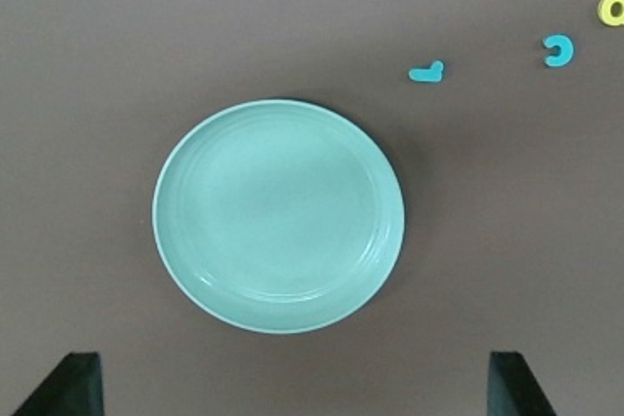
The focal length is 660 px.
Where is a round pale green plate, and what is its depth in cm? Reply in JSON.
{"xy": [278, 205], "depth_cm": 53.7}
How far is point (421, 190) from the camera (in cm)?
53.9
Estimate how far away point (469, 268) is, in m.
0.556
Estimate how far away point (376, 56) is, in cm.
51.2
